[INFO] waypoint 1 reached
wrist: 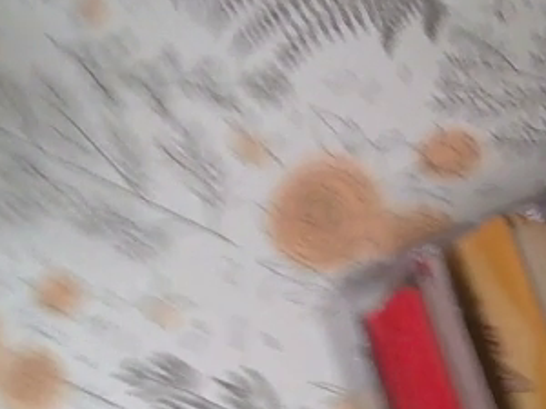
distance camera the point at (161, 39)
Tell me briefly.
It's 330 mm away.
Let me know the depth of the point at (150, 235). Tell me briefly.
The depth is 309 mm.
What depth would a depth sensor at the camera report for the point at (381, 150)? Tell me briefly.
Around 286 mm.
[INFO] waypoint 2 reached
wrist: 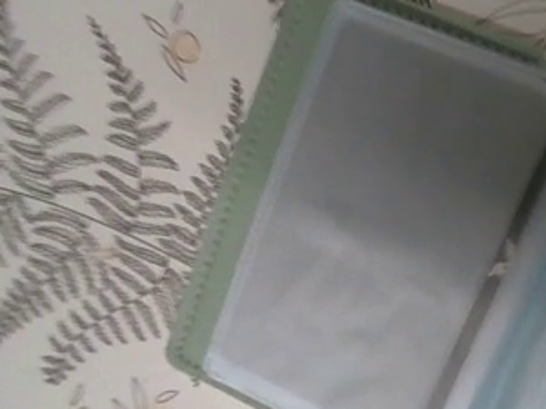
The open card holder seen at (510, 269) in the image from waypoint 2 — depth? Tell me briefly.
Somewhere near 147 mm.
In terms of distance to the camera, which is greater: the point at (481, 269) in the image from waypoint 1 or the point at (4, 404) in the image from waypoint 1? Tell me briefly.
My answer is the point at (4, 404) in the image from waypoint 1.
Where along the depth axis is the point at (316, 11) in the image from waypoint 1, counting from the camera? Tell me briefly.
Its depth is about 309 mm.
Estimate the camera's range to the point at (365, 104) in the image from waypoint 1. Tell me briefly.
Its depth is about 292 mm.
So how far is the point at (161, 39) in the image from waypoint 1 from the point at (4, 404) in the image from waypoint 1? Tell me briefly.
The distance is about 171 mm.
